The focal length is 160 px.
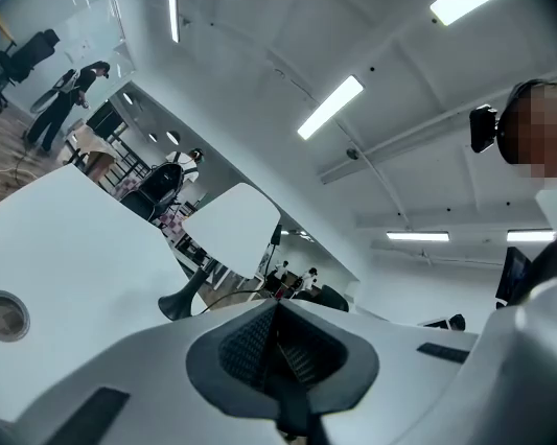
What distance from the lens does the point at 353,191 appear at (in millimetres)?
3340

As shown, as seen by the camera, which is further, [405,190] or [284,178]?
[284,178]

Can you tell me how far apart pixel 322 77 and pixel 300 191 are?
230.2cm

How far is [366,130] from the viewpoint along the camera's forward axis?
2.22 m

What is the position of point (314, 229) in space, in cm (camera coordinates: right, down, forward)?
(82.4, 15.9, 361.5)

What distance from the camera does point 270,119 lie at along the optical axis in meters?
3.24

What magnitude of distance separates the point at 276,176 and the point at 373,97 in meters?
2.34

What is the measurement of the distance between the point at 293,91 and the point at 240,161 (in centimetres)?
172.6

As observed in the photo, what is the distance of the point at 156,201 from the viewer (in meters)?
1.24

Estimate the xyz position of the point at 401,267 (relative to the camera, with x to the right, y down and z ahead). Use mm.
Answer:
(3157, 1176, 3405)

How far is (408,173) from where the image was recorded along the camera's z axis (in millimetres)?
2203

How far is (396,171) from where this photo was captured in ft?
7.65

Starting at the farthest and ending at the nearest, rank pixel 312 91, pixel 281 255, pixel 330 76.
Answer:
pixel 281 255 > pixel 312 91 > pixel 330 76

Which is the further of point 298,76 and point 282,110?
point 282,110

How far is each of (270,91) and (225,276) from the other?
147.88 inches

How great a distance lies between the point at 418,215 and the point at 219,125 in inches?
181.33

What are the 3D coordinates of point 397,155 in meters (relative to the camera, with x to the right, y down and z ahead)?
(1.855, -1.038, 2.014)

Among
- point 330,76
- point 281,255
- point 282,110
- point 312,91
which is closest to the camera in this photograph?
point 330,76

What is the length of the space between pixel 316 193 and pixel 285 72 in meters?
2.63

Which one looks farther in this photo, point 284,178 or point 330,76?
point 284,178

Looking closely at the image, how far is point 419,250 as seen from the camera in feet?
9.89

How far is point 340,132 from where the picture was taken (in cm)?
253.3

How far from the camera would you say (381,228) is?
3.36 metres
